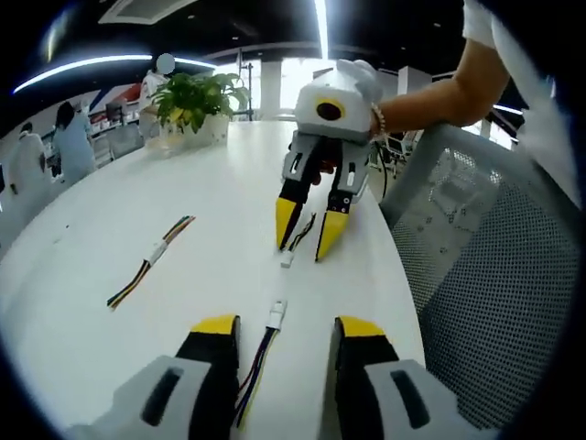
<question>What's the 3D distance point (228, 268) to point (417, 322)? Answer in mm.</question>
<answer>Looks like 177 millimeters.</answer>
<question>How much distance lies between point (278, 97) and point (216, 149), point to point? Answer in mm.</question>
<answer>Approximately 4705 millimeters.</answer>
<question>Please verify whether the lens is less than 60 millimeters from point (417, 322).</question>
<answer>No</answer>
